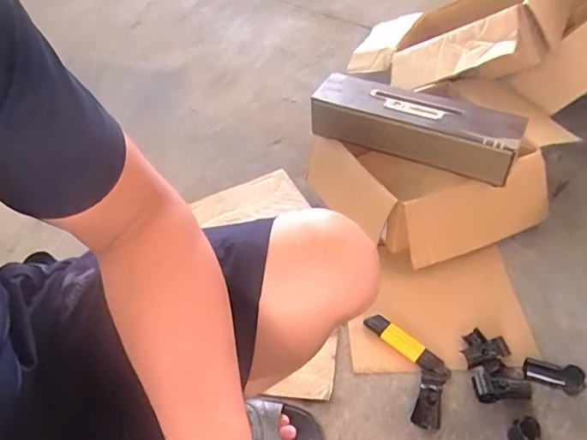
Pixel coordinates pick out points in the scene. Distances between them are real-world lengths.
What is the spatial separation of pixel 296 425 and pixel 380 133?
52.6 centimetres

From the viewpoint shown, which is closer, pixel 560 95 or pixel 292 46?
pixel 560 95

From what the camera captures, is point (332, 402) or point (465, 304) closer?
point (332, 402)

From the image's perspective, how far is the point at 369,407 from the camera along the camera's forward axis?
72.8 centimetres

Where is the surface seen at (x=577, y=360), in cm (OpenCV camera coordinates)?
(44.6, 22.2, 76.3)

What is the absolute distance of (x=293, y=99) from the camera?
1342mm

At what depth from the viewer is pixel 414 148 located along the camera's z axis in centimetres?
88.4

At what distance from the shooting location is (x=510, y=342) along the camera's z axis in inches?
30.66

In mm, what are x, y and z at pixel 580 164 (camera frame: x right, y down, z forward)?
(662, -127, 1117)

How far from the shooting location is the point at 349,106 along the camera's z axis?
918 millimetres

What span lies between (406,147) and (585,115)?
0.569 metres

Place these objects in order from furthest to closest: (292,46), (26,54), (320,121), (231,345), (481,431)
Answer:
(292,46) → (320,121) → (481,431) → (231,345) → (26,54)

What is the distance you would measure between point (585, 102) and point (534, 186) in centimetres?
50.3

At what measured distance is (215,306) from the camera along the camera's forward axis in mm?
375

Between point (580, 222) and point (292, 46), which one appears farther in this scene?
point (292, 46)

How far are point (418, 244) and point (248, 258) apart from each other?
0.536 metres

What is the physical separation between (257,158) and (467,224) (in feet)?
1.685

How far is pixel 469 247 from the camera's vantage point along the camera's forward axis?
907mm

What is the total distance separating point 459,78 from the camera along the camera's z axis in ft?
3.611

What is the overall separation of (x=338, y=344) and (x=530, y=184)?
0.464m

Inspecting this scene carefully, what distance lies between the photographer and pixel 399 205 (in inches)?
33.14

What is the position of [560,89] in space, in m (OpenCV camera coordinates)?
(0.586, -0.286, 1.062)

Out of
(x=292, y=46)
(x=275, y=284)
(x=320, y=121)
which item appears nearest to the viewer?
(x=275, y=284)
